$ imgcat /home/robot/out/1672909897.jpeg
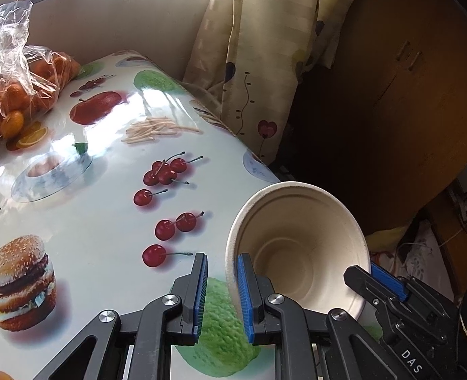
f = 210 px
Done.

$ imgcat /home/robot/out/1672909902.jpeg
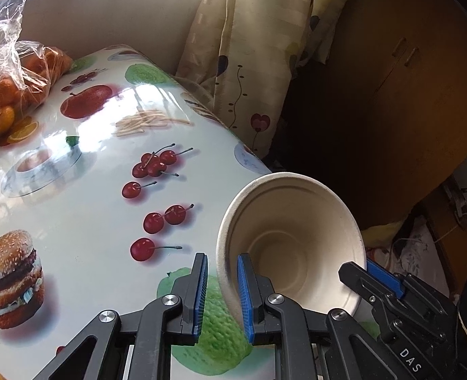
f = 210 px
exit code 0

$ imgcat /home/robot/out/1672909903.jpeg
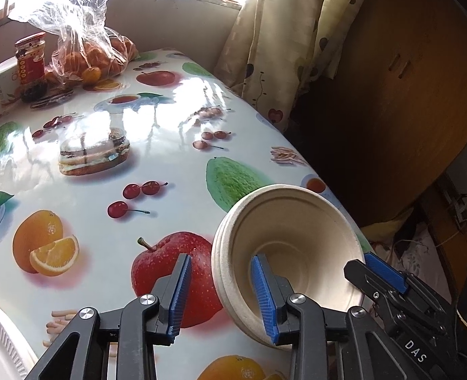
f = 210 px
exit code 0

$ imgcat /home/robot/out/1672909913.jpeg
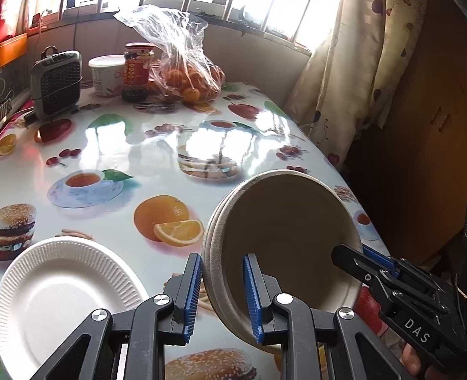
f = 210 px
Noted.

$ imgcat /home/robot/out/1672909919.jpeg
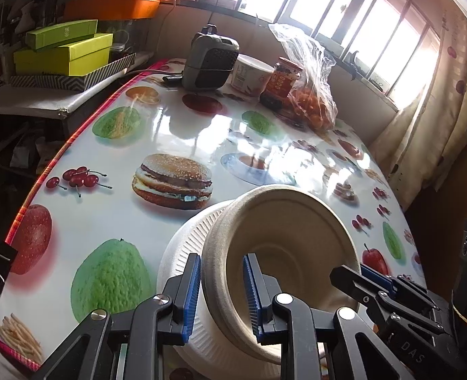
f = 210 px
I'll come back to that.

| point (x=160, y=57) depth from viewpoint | 60.1 centimeters |
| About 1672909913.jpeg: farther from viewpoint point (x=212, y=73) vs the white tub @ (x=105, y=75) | Point (x=212, y=73) |
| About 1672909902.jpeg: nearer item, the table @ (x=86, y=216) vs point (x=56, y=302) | Point (x=56, y=302) |
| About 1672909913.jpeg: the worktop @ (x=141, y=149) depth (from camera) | 29.3 centimeters |
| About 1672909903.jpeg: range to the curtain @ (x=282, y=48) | 44.3 centimeters |
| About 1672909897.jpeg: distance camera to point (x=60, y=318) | 9.2 centimeters |
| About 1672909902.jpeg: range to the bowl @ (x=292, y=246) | 17.8 centimeters |
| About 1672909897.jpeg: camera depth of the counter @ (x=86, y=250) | 13.4 centimeters |
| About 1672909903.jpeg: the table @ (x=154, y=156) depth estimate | 23.2 centimeters |
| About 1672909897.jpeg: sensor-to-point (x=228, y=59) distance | 34.0 centimeters |
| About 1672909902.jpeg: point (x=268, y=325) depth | 6.6 centimeters |
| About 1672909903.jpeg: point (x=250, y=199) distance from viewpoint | 15.2 centimeters |
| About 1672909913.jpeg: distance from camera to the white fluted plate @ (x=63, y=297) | 12.3 centimeters |
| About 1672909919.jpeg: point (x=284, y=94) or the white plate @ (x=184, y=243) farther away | Point (x=284, y=94) |
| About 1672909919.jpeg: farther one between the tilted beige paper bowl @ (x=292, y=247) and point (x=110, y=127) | Point (x=110, y=127) |
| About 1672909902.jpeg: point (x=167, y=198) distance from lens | 17.9 centimeters |
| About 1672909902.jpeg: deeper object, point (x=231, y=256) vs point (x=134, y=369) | Point (x=231, y=256) |
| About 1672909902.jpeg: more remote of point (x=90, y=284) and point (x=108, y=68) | Point (x=108, y=68) |
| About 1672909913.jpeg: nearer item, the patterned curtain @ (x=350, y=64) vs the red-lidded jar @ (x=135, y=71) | The red-lidded jar |
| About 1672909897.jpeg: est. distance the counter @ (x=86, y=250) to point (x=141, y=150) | 12.3 centimeters |
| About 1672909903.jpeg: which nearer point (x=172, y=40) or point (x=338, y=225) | Point (x=338, y=225) |
